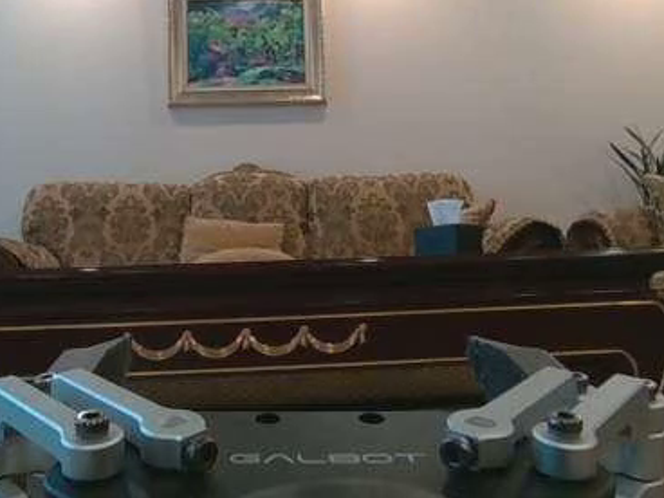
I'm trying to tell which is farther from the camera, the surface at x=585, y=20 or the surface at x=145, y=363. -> The surface at x=585, y=20.
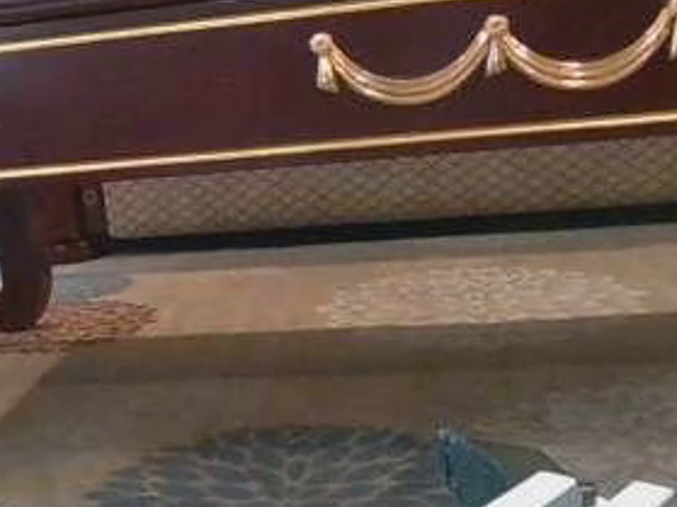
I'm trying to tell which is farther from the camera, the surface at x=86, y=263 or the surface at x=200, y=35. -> The surface at x=86, y=263.
